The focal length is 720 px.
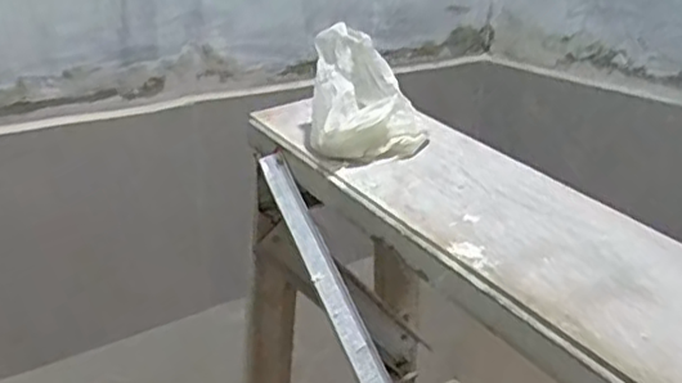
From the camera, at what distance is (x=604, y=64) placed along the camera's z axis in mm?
1594

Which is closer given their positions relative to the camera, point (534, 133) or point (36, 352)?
point (36, 352)

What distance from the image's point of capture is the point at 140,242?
147.7cm

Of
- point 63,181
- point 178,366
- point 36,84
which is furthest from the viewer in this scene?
point 178,366

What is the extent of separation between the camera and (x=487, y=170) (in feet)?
2.799

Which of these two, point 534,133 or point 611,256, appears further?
point 534,133

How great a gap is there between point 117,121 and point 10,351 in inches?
19.65

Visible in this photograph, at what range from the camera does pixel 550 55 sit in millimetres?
1704

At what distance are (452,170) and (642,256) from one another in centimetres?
24.8

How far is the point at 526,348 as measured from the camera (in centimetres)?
61.7

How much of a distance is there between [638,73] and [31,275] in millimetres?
1316

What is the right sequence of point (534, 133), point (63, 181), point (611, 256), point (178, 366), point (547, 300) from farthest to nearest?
1. point (534, 133)
2. point (178, 366)
3. point (63, 181)
4. point (611, 256)
5. point (547, 300)

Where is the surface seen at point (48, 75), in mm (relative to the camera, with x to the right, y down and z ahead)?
(-509, -203, 1247)

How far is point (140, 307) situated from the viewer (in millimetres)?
1513

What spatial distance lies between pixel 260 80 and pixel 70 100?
390 mm

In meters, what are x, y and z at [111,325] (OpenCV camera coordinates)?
(-0.479, 0.281, 1.496)

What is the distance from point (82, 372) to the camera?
1488 millimetres

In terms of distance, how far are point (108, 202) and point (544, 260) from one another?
982 millimetres

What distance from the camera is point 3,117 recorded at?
121.6 cm

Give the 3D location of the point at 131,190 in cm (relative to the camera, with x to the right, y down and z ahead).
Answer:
(-41.8, -0.1, 143.4)

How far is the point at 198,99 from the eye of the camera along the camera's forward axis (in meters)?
1.408

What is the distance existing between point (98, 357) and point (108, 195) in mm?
353

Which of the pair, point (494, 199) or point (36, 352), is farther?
point (36, 352)
